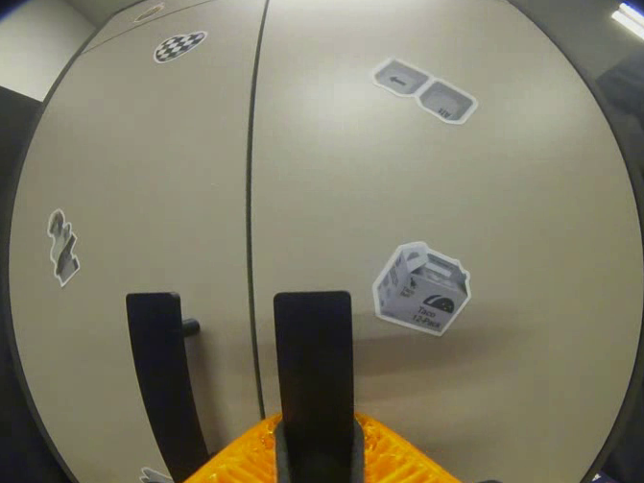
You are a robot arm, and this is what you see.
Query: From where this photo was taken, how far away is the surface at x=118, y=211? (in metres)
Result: Looks like 0.168 metres.
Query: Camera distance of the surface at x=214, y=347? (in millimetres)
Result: Close to 149 millimetres.
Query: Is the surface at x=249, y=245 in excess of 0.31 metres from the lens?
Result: No
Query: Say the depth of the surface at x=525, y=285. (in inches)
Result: 5.5 inches or so.
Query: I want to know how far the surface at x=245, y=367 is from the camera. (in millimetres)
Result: The camera is 146 millimetres from the surface at x=245, y=367.
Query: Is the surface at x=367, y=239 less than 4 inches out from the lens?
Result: No
